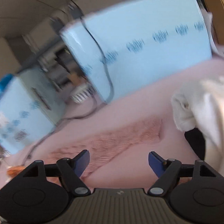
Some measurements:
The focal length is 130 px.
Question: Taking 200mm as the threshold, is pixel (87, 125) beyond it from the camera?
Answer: yes

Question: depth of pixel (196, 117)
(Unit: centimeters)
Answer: 14.1cm

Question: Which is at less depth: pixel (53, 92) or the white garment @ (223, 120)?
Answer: the white garment @ (223, 120)

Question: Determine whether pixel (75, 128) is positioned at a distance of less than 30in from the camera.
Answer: yes

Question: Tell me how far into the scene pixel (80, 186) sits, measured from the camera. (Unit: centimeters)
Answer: 5.9cm

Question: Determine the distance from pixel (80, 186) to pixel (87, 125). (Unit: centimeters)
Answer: 34.3cm

